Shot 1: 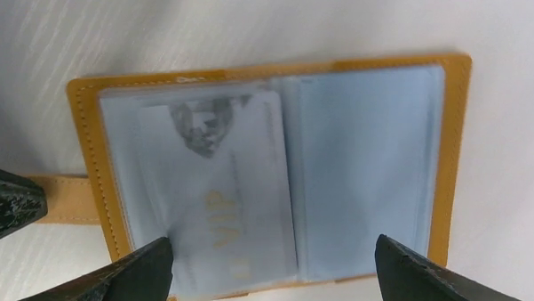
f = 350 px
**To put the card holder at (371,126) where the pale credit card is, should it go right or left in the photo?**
left

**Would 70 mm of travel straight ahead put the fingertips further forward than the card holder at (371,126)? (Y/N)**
Y

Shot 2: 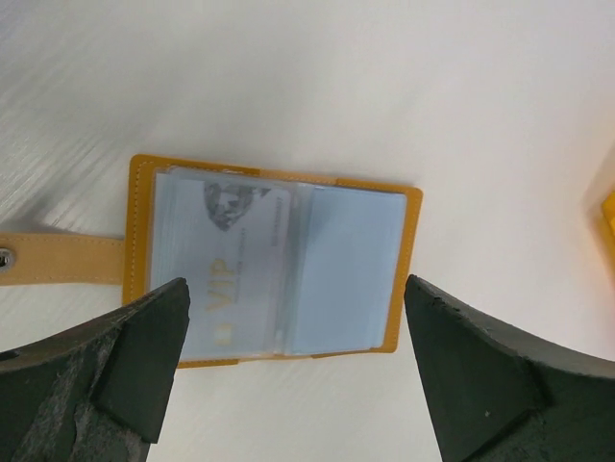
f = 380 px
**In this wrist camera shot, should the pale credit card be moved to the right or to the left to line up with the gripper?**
right

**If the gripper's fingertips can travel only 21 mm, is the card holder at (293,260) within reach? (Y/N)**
N

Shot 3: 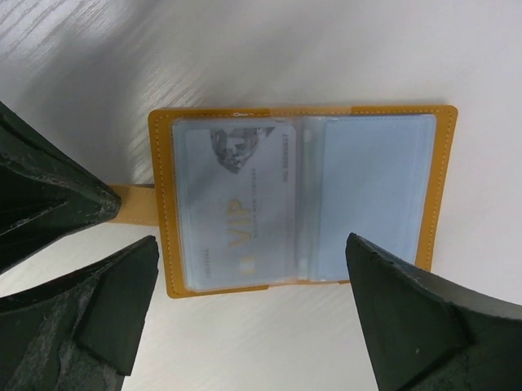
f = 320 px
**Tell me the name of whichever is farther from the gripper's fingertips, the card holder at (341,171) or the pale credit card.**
the card holder

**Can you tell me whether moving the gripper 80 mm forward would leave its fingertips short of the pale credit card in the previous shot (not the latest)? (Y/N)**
N

